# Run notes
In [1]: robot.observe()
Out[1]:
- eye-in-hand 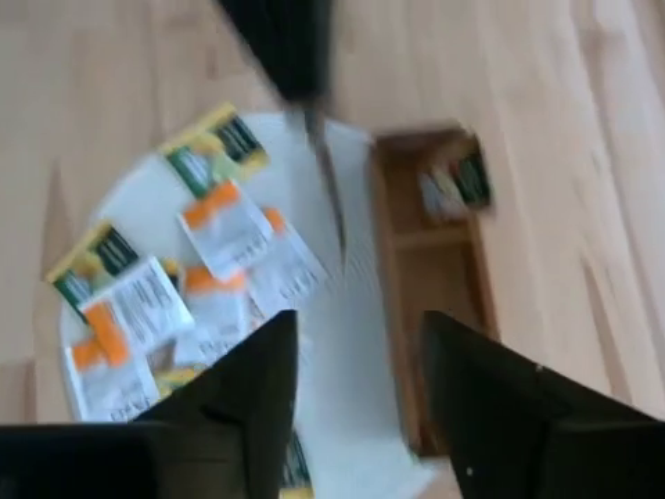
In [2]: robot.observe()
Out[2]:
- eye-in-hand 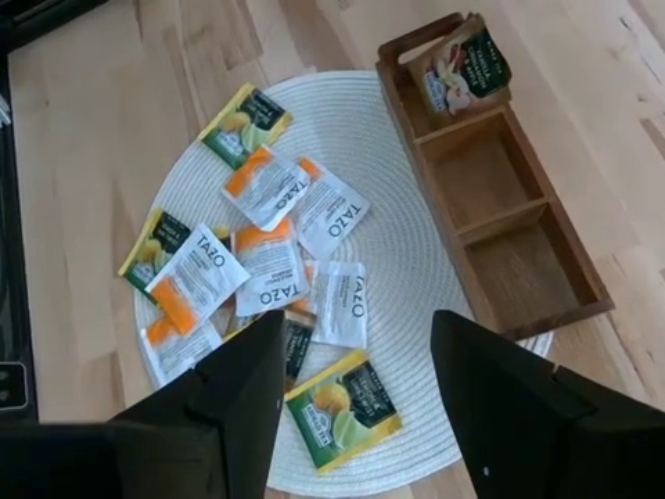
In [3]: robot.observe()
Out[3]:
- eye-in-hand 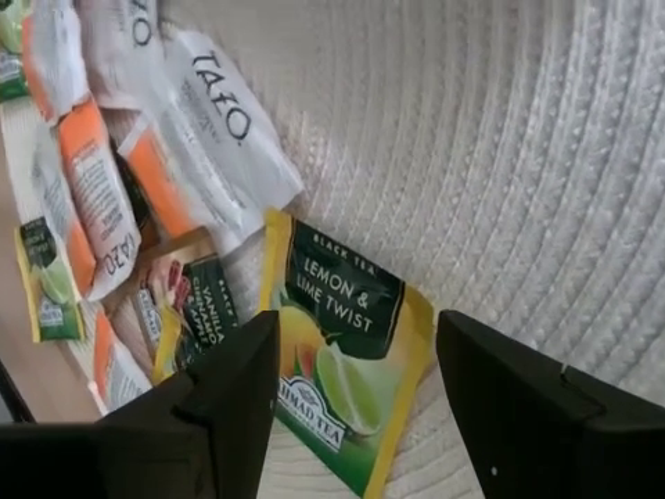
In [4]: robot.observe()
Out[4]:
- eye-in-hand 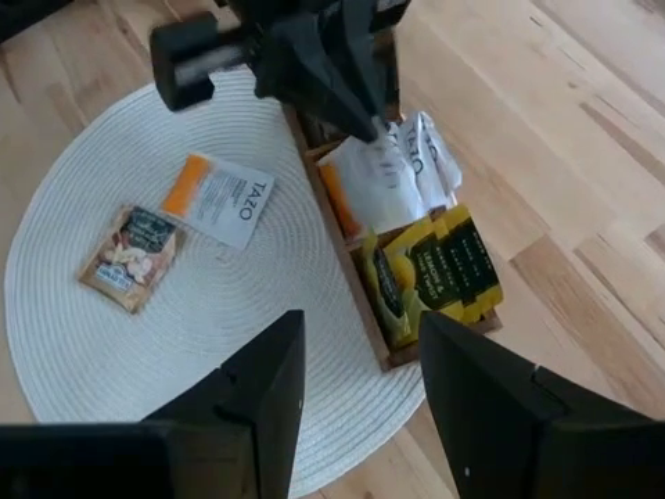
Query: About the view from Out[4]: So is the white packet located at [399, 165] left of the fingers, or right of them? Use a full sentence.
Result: With respect to the fingers, the white packet located at [399, 165] is located on the right.
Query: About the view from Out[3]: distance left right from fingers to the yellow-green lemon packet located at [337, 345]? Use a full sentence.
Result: In the left-right direction, the yellow-green lemon packet located at [337, 345] is displaced from the claw by 0.7 cm left.
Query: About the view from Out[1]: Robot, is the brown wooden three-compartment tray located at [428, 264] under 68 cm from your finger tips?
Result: yep
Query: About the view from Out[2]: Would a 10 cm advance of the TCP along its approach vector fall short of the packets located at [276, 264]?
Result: yep
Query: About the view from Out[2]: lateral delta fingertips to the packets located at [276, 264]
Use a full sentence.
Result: To line the gripper up with the packets located at [276, 264], it needs to move 5.2 cm left.
